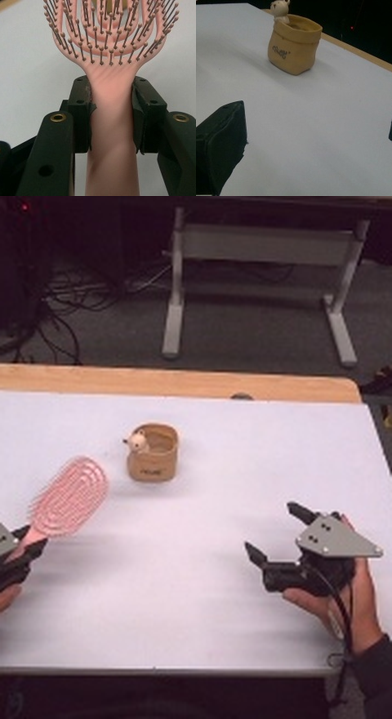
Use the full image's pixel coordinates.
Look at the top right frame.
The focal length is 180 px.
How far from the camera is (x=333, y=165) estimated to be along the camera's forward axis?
17.8cm

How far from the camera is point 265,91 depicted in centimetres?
25.8

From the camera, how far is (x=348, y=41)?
192.4 centimetres

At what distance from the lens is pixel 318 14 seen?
4.803ft

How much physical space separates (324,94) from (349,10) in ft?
5.848

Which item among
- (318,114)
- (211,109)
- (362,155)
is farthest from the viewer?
(318,114)

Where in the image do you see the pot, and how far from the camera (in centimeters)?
(293, 45), 26.8 centimeters

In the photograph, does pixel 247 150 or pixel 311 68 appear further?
pixel 311 68

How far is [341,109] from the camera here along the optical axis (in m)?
0.248

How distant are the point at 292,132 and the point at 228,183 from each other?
8.1cm

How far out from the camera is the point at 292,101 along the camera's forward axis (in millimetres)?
246

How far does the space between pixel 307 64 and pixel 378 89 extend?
134 mm

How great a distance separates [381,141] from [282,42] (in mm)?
197

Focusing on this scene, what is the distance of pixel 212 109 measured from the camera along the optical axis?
216 millimetres

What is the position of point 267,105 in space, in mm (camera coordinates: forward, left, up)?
(234, 34, -10)

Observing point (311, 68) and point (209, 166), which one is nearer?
point (209, 166)

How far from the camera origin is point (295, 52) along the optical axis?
0.899ft

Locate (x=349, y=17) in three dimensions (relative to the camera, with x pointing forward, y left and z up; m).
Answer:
(1.804, -0.581, 0.834)
